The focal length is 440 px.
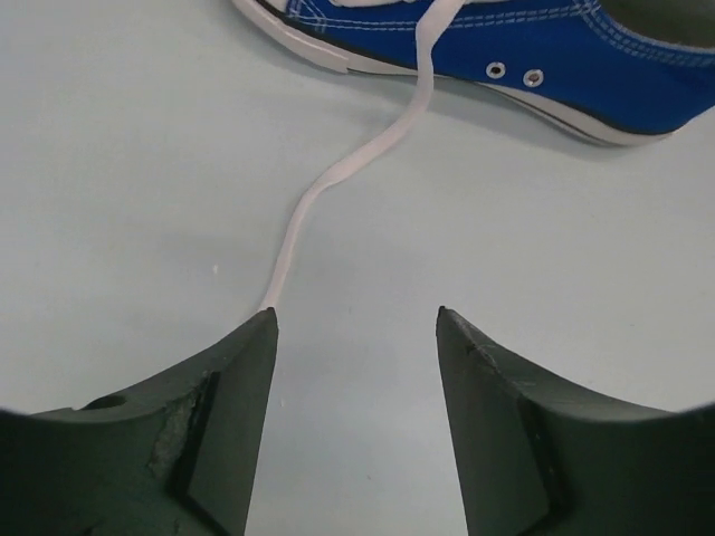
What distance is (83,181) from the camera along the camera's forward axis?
0.252 meters

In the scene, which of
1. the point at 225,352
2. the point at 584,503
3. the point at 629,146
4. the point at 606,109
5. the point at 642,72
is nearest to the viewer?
the point at 584,503

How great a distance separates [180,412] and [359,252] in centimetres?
18.1

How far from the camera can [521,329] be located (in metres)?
0.247

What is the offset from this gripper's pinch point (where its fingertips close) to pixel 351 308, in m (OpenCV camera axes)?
(-0.004, 0.004, 0.101)

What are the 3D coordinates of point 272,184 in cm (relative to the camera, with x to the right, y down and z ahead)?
(-5.0, -4.9, 24.6)

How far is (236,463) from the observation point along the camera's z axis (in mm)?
103

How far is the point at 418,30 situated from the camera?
183 millimetres

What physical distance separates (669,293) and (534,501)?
22.6cm

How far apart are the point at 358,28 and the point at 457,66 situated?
1.94 inches

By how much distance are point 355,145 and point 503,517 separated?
0.199 metres

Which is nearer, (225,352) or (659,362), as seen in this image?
(225,352)

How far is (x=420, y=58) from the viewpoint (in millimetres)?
198

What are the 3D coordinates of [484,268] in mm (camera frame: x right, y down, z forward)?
(69, -2, 245)

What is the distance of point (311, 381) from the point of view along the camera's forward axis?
0.256m

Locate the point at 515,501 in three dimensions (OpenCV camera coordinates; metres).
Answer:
(0.028, 0.041, 0.077)

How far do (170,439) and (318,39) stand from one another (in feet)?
0.659

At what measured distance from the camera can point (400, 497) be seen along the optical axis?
259 millimetres

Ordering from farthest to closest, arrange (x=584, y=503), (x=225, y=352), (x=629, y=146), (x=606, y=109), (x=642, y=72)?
(x=629, y=146), (x=606, y=109), (x=642, y=72), (x=225, y=352), (x=584, y=503)

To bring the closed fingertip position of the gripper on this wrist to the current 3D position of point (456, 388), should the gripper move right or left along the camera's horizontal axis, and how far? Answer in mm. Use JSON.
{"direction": "right", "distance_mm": 29}

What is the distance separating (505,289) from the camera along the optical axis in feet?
0.805

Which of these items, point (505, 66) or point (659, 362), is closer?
point (505, 66)

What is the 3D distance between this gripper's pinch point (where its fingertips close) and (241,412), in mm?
54

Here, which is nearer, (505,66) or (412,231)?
(505,66)

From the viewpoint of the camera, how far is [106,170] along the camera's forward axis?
25.0cm

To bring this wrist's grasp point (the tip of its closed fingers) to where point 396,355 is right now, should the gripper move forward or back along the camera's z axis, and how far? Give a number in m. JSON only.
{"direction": "forward", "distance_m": 0.102}
